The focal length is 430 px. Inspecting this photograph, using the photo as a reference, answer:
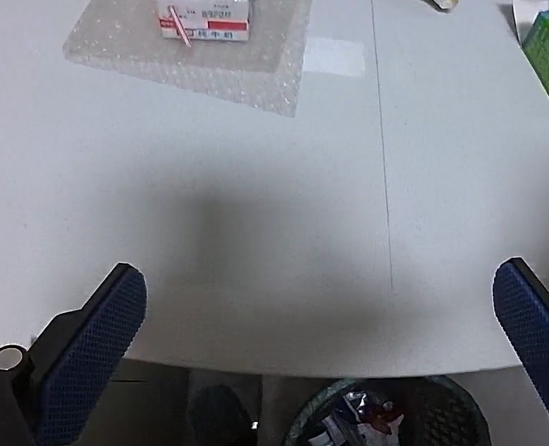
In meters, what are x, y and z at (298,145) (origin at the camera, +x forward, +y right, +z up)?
(0.269, 0.015, 0.048)

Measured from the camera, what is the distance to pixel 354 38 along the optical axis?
30.4 centimetres

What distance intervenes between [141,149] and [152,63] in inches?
2.73

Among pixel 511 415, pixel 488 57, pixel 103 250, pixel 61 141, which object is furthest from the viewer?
pixel 511 415

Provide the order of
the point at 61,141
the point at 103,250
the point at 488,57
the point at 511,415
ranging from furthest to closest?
the point at 511,415, the point at 488,57, the point at 61,141, the point at 103,250

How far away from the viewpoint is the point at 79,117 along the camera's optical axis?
26.8cm

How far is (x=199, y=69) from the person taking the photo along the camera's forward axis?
11.21 inches

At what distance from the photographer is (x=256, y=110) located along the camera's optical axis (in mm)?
276

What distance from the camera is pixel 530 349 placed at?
3.39 inches

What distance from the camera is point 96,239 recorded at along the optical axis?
24.1 cm

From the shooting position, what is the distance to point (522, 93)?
29.6 centimetres

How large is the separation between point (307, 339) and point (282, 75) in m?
0.17

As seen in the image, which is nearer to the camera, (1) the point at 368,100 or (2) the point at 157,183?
(2) the point at 157,183

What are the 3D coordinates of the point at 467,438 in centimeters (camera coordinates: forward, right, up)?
(51.3, 25.7, -31.5)

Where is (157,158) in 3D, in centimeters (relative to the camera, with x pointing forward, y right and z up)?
(26.1, -7.3, 3.8)

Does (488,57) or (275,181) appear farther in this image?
(488,57)

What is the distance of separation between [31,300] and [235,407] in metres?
0.80

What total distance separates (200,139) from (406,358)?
18.0 cm

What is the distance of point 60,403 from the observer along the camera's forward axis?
7.2 cm

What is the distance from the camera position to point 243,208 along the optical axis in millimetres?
252

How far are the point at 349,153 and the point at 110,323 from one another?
8.00 inches

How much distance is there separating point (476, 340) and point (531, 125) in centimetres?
17.4

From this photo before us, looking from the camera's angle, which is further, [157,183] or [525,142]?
[525,142]
